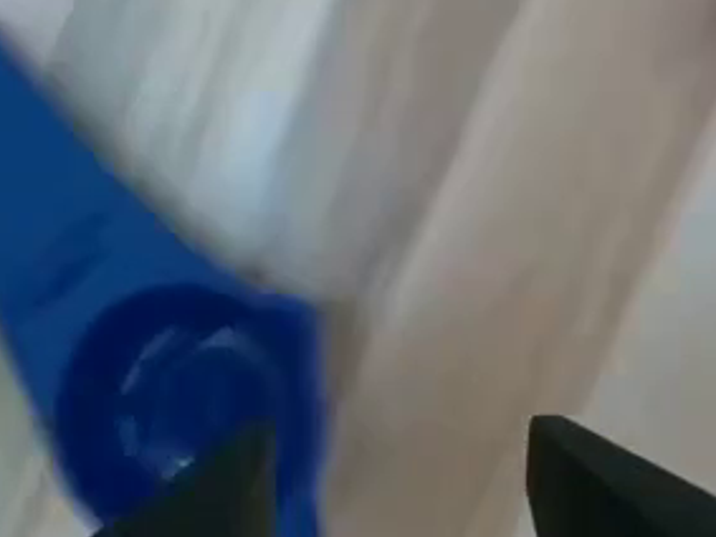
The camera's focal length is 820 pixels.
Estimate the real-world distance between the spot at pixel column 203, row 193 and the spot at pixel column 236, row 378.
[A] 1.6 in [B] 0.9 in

A

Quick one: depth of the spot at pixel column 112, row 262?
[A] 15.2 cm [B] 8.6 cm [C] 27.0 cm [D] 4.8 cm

A

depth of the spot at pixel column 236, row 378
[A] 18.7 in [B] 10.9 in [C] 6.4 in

C

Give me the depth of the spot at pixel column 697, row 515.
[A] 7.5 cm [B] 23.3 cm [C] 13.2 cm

A

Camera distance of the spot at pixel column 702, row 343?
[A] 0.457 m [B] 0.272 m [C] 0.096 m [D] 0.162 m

D

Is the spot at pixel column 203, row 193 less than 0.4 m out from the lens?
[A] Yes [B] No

A

